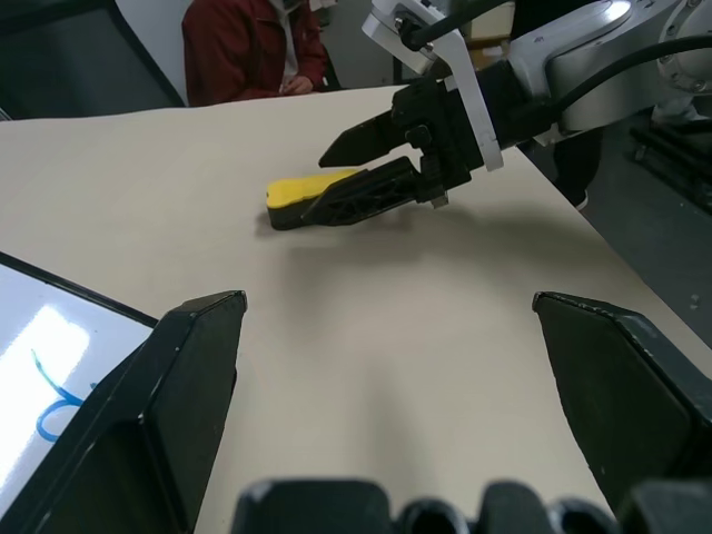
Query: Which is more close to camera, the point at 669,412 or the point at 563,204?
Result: the point at 669,412
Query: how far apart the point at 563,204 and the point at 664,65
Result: 10.0 centimetres
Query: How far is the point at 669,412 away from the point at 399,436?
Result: 11.9 centimetres
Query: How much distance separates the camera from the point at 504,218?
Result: 28.3 centimetres
